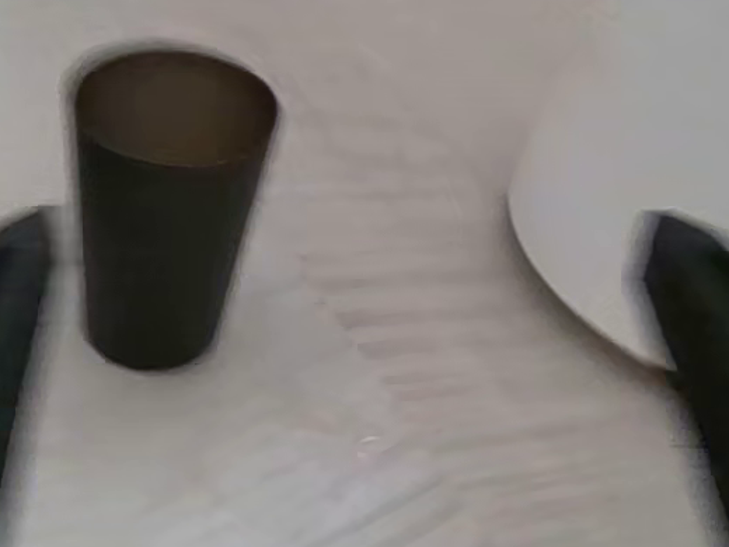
<question>How long is the black tapered cup please in cm? Just the number.</question>
<answer>12.6</answer>
<question>Can the hand, opened 5 centimetres, get around the black tapered cup? (yes/no)</question>
<answer>No</answer>
<question>What's the distance to the black tapered cup from the camera position in cm? Just the number.</question>
<answer>35.0</answer>
